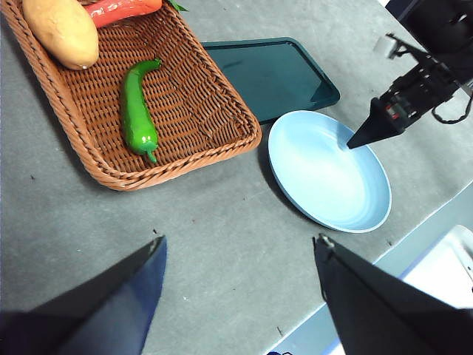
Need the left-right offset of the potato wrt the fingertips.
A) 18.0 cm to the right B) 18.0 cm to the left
B)
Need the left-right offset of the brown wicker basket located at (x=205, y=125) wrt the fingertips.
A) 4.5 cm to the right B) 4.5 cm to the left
B)
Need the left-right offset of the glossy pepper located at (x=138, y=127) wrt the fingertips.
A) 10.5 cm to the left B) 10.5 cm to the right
A)
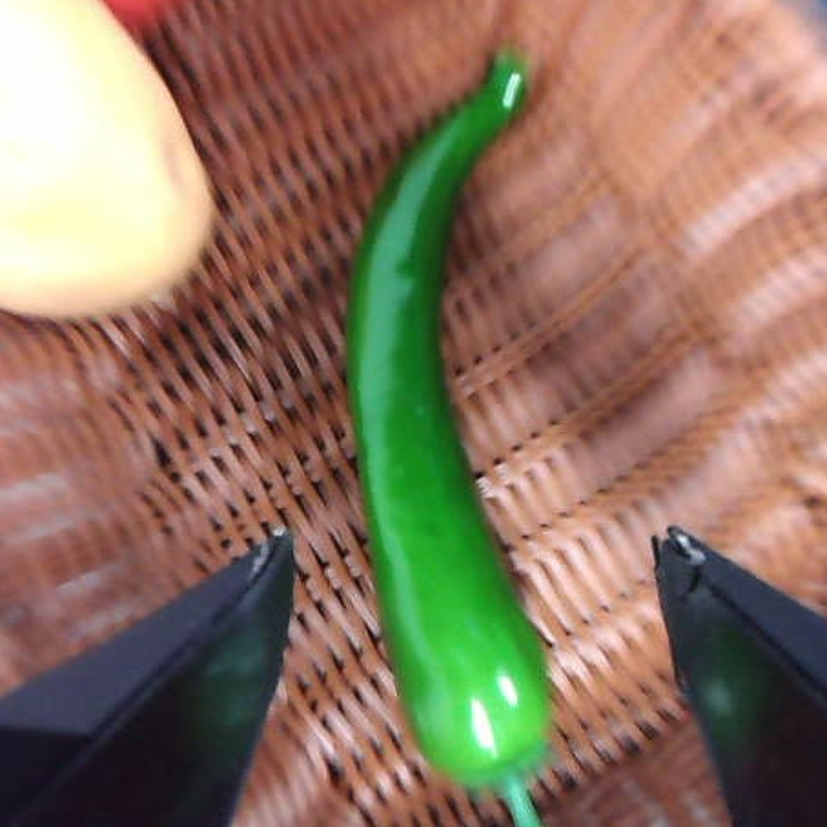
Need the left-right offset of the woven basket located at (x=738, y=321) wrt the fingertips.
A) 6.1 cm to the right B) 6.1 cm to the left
A)
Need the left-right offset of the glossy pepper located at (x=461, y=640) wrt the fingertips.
0.3 cm to the left
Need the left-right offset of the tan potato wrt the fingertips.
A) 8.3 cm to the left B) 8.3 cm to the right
A)
